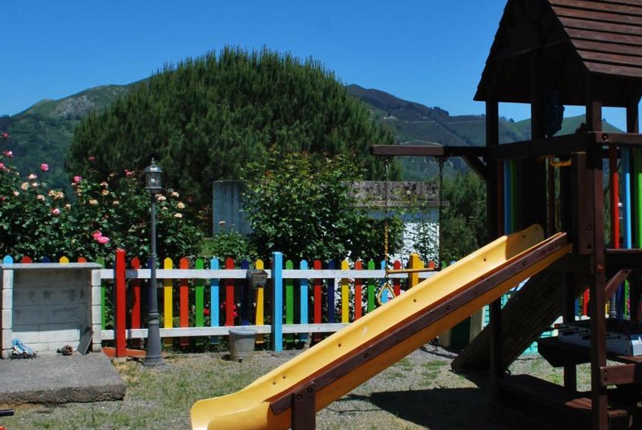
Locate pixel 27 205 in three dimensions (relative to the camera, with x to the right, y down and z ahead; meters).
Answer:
(-4.10, -0.14, 13.27)

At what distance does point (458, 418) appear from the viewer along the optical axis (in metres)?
8.56

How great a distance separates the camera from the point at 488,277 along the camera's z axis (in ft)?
22.7

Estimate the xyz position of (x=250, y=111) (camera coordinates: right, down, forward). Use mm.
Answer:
(-2724, -4038, 35881)

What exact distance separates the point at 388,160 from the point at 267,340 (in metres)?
4.72

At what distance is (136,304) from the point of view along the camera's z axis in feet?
40.9

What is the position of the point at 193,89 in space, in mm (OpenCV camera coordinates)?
(-4896, -4850, 35837)

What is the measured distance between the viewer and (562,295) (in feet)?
27.5

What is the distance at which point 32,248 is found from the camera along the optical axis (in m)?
13.2

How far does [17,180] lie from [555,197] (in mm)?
8718

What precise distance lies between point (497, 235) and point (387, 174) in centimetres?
289

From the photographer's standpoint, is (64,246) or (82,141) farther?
(82,141)

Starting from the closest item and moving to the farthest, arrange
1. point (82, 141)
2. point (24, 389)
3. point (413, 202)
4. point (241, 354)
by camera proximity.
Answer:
point (24, 389) → point (241, 354) → point (413, 202) → point (82, 141)

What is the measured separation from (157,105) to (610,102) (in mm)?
27343

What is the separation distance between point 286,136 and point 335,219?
20697 mm

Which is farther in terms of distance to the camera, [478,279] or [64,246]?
[64,246]

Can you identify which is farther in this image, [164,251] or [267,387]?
[164,251]

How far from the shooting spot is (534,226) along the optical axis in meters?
7.68

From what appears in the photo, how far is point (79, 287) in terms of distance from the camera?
11.9 meters

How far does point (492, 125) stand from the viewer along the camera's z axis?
29.0 feet

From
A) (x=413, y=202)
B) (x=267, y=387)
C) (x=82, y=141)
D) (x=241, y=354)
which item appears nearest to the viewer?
(x=267, y=387)

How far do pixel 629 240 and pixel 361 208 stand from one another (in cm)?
806

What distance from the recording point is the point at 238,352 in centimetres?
1208
